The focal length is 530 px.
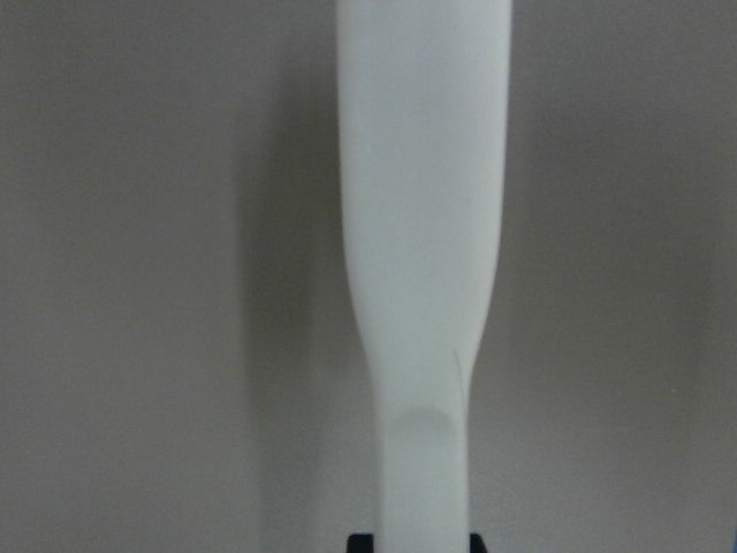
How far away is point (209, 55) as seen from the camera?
227 millimetres

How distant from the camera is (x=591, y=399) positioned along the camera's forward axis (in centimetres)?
26.6

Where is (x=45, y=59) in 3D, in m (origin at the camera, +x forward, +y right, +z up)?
(0.222, -0.136, 0.090)

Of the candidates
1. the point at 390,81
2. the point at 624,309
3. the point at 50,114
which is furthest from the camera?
the point at 624,309

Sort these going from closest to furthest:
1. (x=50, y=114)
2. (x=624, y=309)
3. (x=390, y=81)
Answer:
(x=390, y=81) < (x=50, y=114) < (x=624, y=309)

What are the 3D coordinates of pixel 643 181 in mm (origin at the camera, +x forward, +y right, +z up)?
(254, 130, 45)

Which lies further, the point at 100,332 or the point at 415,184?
the point at 100,332

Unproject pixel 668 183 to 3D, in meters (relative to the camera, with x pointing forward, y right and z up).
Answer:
(0.255, 0.143, 0.044)

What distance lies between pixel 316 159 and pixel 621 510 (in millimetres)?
235

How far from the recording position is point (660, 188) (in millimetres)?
255

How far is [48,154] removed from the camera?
227 millimetres

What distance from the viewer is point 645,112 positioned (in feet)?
0.818

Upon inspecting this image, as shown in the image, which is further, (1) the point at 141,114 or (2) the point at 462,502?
(1) the point at 141,114

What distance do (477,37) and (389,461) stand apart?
0.372 feet

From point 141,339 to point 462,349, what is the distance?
16.3 centimetres

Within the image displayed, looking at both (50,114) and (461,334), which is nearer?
(461,334)

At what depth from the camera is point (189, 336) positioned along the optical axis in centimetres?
24.2

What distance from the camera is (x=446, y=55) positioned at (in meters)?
0.134

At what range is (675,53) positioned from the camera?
0.810 ft

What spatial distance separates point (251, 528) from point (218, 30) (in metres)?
0.229

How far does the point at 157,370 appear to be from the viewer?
243 mm

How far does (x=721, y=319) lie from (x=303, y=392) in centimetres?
21.2

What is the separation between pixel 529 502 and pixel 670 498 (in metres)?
0.077
